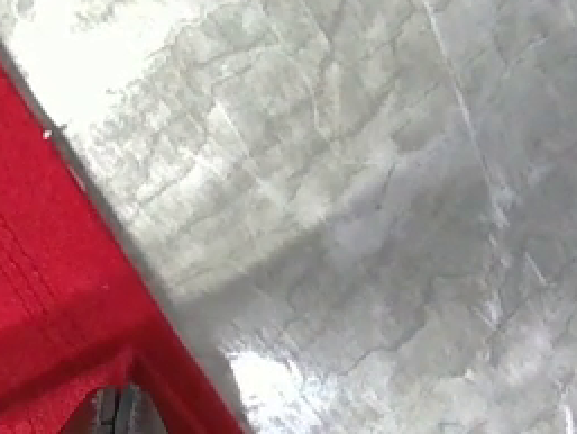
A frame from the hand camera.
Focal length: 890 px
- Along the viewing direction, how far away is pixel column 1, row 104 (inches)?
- Pixel column 1, row 104 sits about 6.3 in away.
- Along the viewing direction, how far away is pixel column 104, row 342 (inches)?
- Pixel column 104, row 342 sits about 6.7 in away.
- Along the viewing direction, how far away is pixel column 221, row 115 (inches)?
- Pixel column 221, row 115 sits about 6.3 in away.
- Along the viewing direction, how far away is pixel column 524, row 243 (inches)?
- Pixel column 524, row 243 sits about 6.3 in away.
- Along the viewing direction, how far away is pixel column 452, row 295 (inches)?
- Pixel column 452, row 295 sits about 6.5 in away.
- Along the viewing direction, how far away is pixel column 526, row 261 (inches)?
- Pixel column 526, row 261 sits about 6.3 in away.
